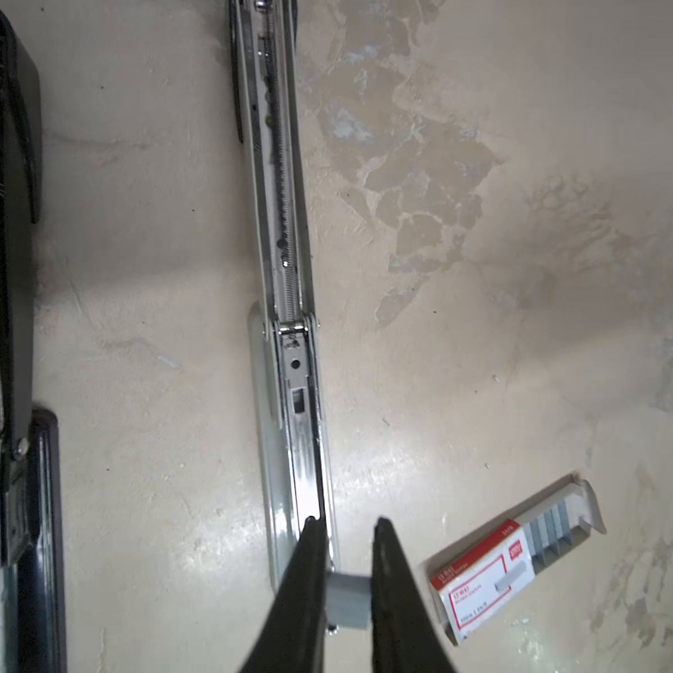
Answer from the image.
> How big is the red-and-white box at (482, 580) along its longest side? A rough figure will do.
7 cm.
